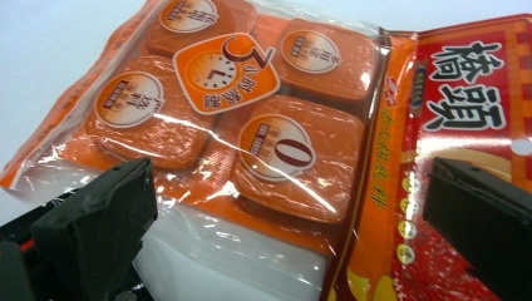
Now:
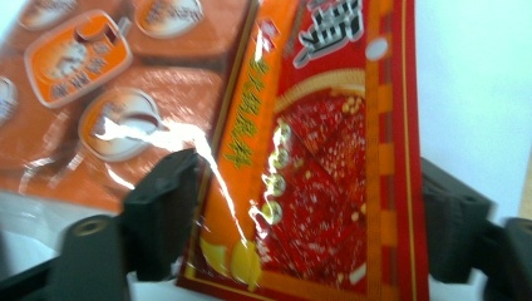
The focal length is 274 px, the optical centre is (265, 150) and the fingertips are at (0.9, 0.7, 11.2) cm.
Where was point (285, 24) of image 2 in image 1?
[402, 84]
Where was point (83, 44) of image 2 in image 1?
[233, 62]
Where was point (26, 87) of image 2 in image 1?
[177, 90]
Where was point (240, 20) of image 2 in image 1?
[374, 74]
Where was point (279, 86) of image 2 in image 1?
[403, 140]
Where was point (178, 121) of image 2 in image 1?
[330, 157]
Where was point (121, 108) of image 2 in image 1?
[277, 133]
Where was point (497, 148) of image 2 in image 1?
out of view
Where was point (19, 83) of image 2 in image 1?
[168, 84]
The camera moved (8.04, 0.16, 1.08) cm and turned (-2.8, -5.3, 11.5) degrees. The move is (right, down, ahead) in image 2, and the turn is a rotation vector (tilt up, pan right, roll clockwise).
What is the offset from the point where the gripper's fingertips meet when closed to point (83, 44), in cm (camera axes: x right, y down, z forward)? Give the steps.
Match in image 1: (233, 62)
Lens distortion: small
Corrected for the turn = (233, 62) rotated by (2.8, 5.3, -11.5) degrees = (240, 54)
Disparity in x = 240 - 83 = 157 px
Pixels from centre = 240 - 265 = -25 px
Depth = (focal length · move right - pixels from centre · move ahead) / disparity = (274 · 8.04 - (-25) · 1.08) / 157 = (2202.96 - (-27)) / 157 = 2229.96 / 157 = 14.2 cm
Right of the camera ≈ -9.6 cm
Down from the camera ≈ -5.6 cm
From the fingertips = (right, down, depth) - fingertips = (-9.6, -5.6, 14.2) - (0.9, 0.7, 11.2) = (-10.5, -6.3, 3.0) cm
Is that point where the fingertips would close? no
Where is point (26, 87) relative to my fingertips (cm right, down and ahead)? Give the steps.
Match in image 1: (177, 90)
Lens distortion: small
Corrected for the turn = (177, 90) rotated by (2.8, 5.3, -11.5) degrees = (192, 94)
Disparity in x = 192 - 26 = 166 px
Pixels from centre = 192 - 265 = -73 px
Depth = (focal length · move right - pixels from centre · move ahead) / disparity = (274 · 8.04 - (-73) · 1.08) / 166 = (2202.96 - (-78.84)) / 166 = 2281.8 / 166 = 13.7 cm
Right of the camera ≈ -12.1 cm
Down from the camera ≈ -3.2 cm
From the fingertips = (right, down, depth) - fingertips = (-12.1, -3.2, 13.7) - (0.9, 0.7, 11.2) = (-13.0, -3.9, 2.5) cm
Is that point where the fingertips would close? no
